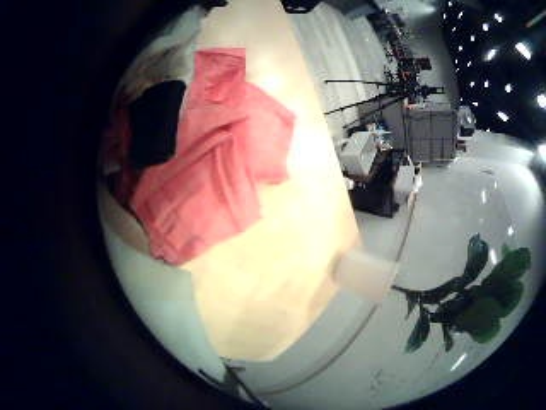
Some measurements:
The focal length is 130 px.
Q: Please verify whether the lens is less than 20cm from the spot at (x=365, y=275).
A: No
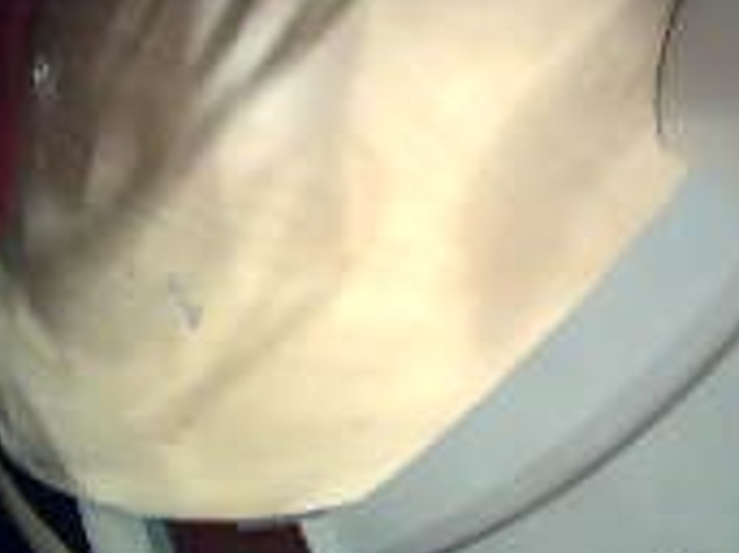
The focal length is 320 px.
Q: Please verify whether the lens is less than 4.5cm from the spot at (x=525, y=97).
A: No
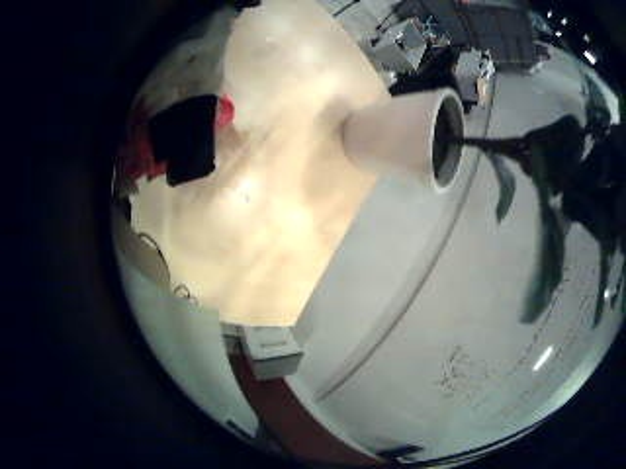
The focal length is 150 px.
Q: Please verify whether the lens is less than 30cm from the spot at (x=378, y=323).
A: No
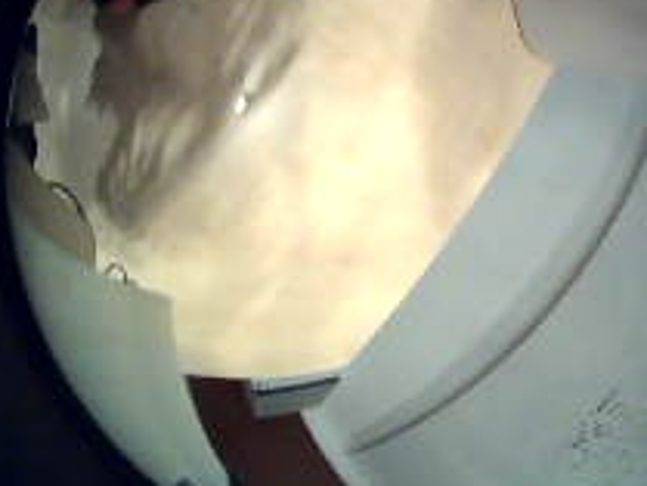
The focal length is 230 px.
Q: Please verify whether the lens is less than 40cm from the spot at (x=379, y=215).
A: Yes
